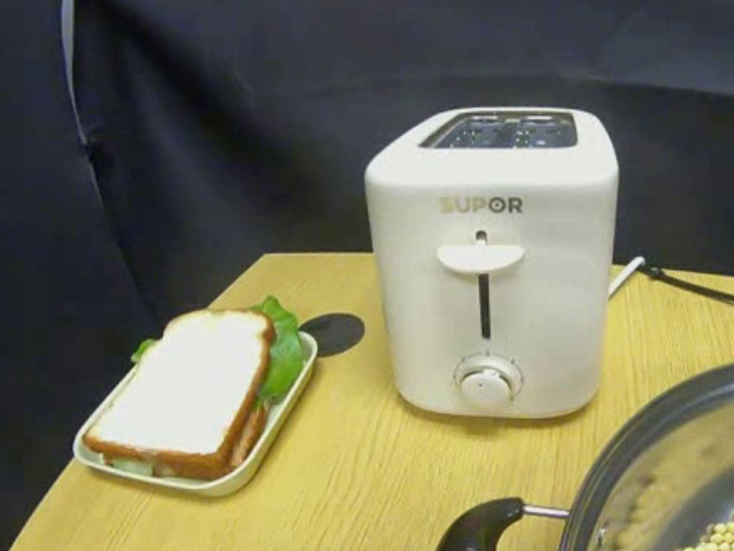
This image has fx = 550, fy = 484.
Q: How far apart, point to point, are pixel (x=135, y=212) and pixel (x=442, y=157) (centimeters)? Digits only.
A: 49
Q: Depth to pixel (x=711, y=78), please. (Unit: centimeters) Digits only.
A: 44
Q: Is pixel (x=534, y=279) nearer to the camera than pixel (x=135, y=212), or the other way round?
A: pixel (x=534, y=279)
